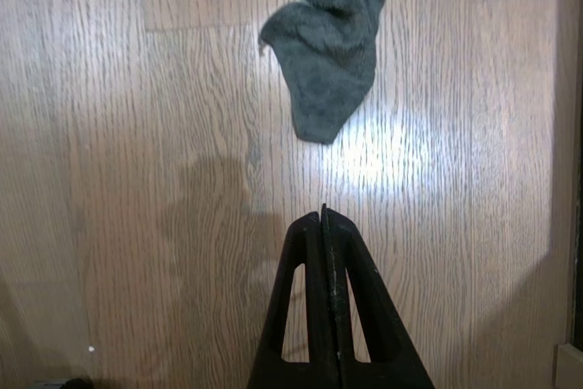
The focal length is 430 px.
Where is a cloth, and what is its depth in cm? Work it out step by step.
Pixel: (324, 67)
Opposite edges: (278, 62), (374, 75)
Span in pixels = √((374 − 278)² + (75 − 62)²) = 97 px
Real span ≈ 11.4 cm
Depth = focal length × real span ÷ span in pixels = 430 × 11.4 ÷ 97 = 50.5 cm
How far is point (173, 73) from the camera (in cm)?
51.6
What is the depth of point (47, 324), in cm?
57.1
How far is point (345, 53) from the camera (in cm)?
46.3
